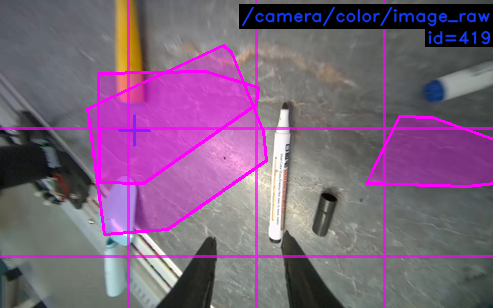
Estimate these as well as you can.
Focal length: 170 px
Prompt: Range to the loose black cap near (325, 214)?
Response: Approx. 0.148 m.

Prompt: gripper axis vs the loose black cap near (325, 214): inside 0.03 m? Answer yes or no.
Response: No.

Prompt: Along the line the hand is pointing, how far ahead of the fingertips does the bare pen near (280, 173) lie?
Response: Approx. 0.066 m.

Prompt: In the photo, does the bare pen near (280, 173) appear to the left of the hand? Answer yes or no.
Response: No.

